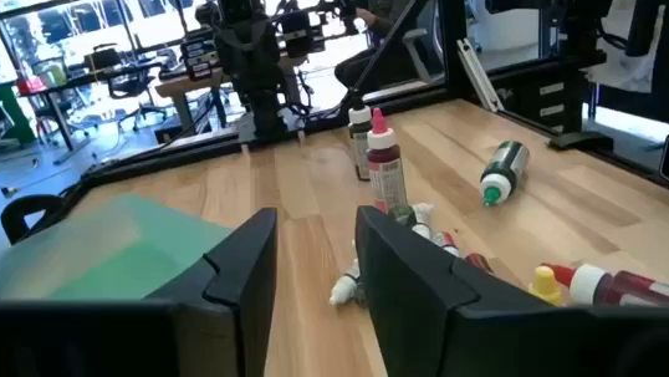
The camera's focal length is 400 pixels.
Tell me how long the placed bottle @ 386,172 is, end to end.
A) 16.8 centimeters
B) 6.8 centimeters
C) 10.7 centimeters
C
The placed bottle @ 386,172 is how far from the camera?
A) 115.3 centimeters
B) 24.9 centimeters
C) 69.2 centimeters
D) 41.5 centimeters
D
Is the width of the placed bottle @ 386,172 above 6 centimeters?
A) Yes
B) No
B
